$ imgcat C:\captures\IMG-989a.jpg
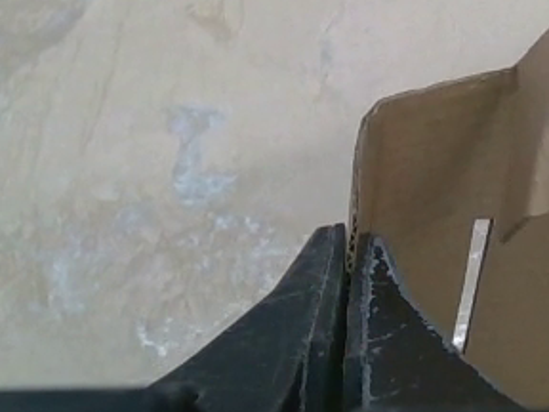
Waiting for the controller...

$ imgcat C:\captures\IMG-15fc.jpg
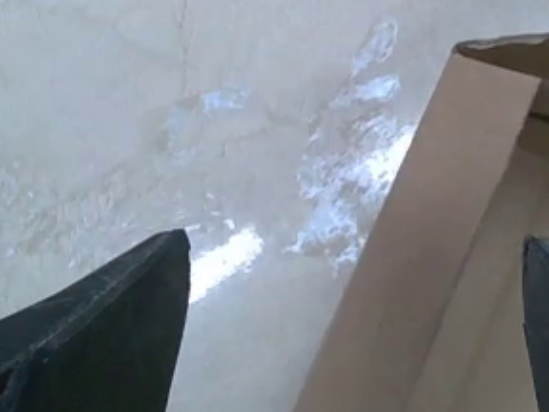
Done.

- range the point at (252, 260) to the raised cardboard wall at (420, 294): 159 mm.
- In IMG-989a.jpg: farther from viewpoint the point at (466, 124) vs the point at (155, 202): The point at (155, 202).
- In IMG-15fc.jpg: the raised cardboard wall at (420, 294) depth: 195 mm.
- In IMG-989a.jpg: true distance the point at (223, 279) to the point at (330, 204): 64 mm.
